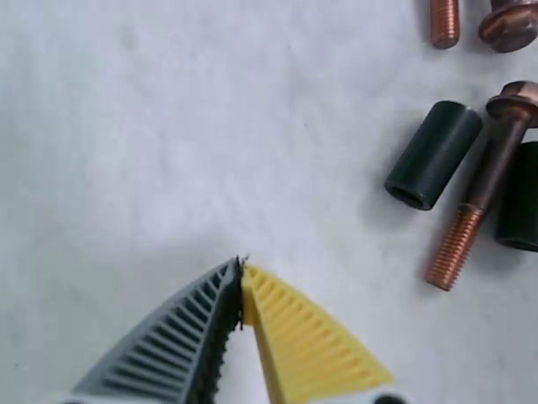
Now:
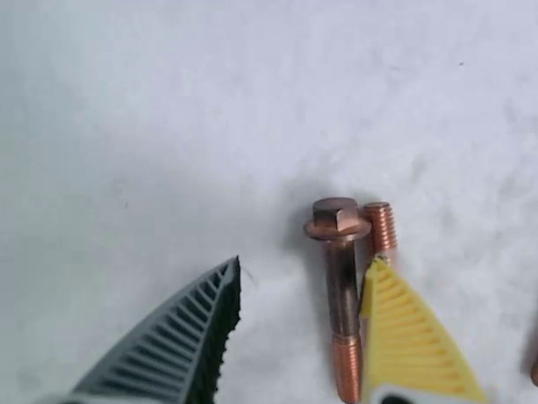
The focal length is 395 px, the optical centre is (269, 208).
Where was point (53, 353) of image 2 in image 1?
[154, 13]
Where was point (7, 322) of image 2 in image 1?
out of view
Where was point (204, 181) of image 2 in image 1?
out of view
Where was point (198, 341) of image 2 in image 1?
on the gripper
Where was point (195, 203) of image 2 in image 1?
out of view
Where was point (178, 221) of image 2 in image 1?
out of view
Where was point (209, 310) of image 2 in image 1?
on the gripper
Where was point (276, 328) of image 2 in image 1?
out of view
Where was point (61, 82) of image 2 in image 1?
out of view
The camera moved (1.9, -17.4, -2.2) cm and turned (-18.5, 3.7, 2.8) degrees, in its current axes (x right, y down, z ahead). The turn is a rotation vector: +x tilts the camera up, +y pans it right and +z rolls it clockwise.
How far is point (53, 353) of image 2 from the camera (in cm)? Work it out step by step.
Same point in image 1: (154, 13)
Lens distortion: small
Without the rotation = (154, 13) rotated by (18.5, -3.7, -2.8) degrees = (75, -183)
Disparity in y = -183 − 353 = -536 px
Pixels from centre = -183 − 208 = -391 px
Depth = (focal length × move down − pixels from centre × move ahead) / disparity = (395 × (-17.4) − (-391) × (-2.2)) / (-536) = (-6873 − 860.2) / (-536) = -7733.2 / (-536) = 14.4 cm
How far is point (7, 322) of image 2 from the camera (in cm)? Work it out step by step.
Same point in image 1: out of view, so can't triangulate
Depth by eye ≈ 14.3 cm
